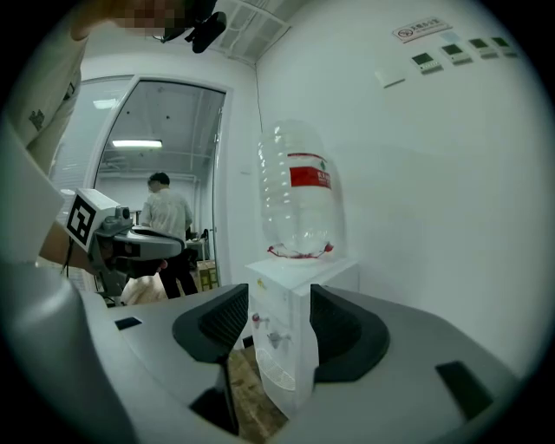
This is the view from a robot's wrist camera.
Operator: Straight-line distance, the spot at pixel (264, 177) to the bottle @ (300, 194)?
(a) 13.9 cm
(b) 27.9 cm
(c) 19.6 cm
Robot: (a) 13.9 cm
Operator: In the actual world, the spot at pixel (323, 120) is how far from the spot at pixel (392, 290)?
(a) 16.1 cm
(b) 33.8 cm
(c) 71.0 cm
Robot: (c) 71.0 cm
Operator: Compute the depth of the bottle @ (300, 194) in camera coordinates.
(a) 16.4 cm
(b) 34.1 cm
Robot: (b) 34.1 cm
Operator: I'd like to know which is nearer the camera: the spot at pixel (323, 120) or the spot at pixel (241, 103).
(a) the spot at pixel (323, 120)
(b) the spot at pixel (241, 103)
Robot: (a) the spot at pixel (323, 120)
